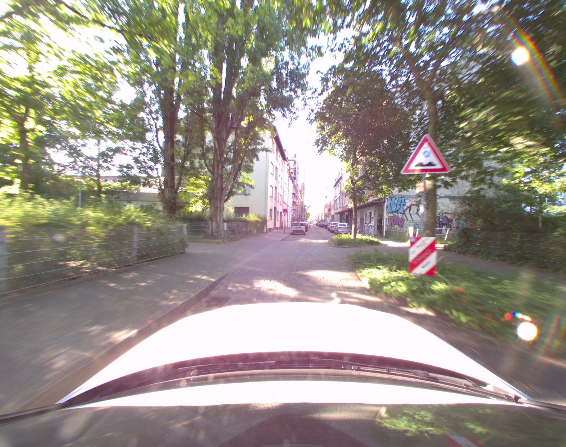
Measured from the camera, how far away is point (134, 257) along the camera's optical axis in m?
5.84

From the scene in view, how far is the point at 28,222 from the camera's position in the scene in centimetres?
395

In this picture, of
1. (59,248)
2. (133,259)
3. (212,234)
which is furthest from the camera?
(212,234)

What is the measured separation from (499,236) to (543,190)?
11.8 meters

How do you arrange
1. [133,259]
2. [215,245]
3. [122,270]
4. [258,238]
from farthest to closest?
[258,238] → [215,245] → [133,259] → [122,270]

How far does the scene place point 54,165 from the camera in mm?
14299

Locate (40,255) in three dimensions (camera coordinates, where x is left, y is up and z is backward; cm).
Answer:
(447, -60, -385)

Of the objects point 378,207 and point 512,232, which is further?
point 378,207

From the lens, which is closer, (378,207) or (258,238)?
(258,238)

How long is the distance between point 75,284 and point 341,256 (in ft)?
24.9

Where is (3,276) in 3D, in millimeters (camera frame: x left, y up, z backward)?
(4402, -829, -3290)

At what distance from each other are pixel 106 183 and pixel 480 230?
26.2 m

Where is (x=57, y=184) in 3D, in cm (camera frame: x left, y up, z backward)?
(1632, 267, -1508)

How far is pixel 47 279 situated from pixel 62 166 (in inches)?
739

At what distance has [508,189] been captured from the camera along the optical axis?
18.1m

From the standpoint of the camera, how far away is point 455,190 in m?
19.8

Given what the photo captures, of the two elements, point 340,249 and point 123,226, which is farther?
point 340,249

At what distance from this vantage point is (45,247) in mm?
3923

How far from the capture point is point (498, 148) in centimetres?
428

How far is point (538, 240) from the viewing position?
23.9ft

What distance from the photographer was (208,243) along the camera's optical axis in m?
11.7

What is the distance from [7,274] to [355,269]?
6.54 meters

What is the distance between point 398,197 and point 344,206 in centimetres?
2480
